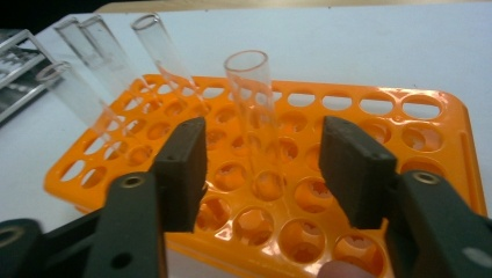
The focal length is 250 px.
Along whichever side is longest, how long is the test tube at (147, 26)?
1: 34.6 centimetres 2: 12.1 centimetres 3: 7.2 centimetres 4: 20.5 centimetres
3
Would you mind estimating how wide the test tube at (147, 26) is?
1.4 centimetres
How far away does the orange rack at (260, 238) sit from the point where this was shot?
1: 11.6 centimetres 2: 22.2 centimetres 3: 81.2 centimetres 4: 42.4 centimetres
1
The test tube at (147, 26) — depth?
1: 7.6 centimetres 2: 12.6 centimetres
2
